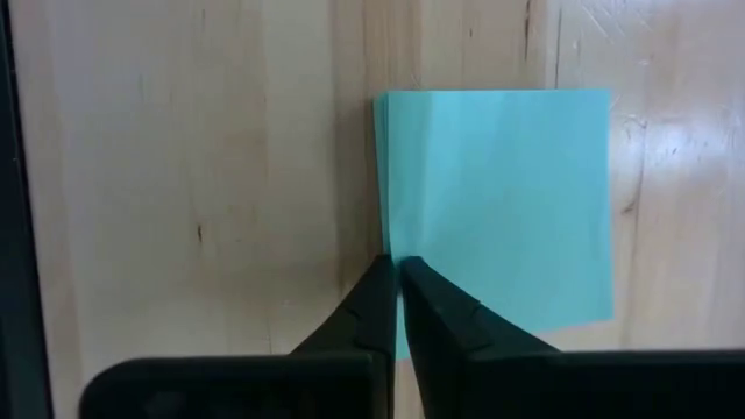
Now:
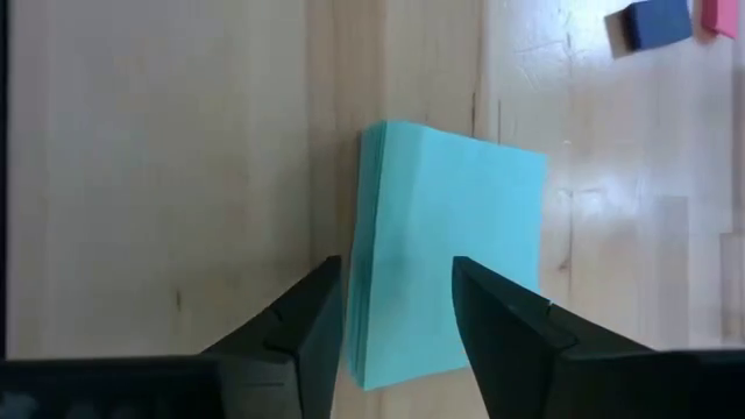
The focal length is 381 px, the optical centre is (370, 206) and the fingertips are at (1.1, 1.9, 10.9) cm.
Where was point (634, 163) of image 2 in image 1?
[730, 86]
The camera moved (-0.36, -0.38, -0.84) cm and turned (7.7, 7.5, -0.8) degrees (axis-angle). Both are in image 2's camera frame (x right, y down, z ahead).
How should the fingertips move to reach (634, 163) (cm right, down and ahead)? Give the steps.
Match in image 1: (730, 86)
Lens distortion: small
With the camera's turn undone = (730, 86) rotated by (-7.7, -7.5, 0.8) degrees = (638, 154)
Parallax in y = 154 − 163 = -9 px, too small to triangulate
Depth ≈ 17.9 cm
Right of the camera ≈ 12.6 cm
Down from the camera ≈ -2.0 cm
From the fingertips = (right, down, depth) − fingertips = (12.6, -2.0, 17.9) − (1.1, 1.9, 10.9) = (11.5, -3.9, 7.0) cm
Between the fingers? no
